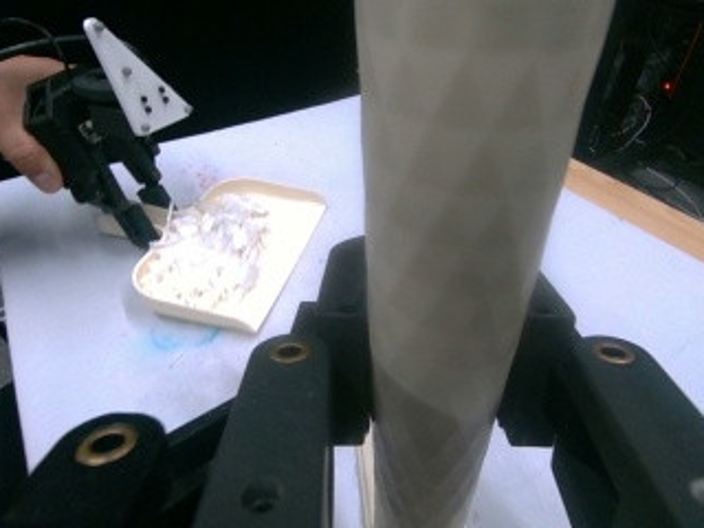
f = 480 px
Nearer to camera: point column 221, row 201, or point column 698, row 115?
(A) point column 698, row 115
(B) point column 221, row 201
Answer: B
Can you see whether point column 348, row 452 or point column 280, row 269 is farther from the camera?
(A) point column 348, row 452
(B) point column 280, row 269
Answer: B
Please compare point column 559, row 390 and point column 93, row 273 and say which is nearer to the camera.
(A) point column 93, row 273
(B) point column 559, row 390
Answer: B
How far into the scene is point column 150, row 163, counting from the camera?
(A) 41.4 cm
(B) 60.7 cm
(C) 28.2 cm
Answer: A
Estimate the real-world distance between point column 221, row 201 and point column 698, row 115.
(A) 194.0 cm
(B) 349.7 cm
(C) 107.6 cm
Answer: A
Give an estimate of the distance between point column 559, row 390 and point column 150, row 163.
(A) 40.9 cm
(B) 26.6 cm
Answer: A
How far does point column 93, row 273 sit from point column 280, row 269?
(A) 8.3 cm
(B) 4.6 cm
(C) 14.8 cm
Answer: C
